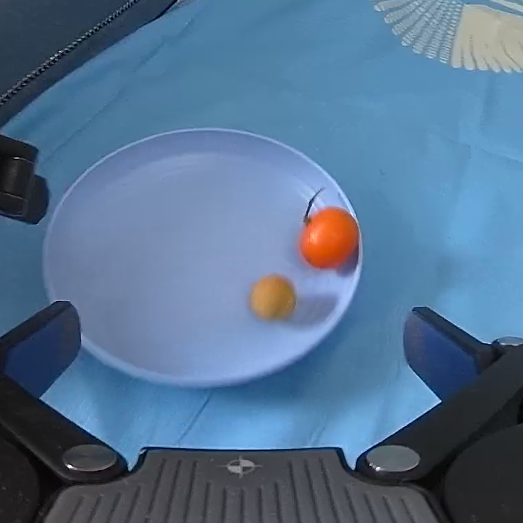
Q1. Check whether the width of the orange is under 0.02 m. Reply YES or NO.
A1. NO

Q2. Exceeds 0.012 m in width: the yellow fruit? Reply YES or NO.
A2. YES

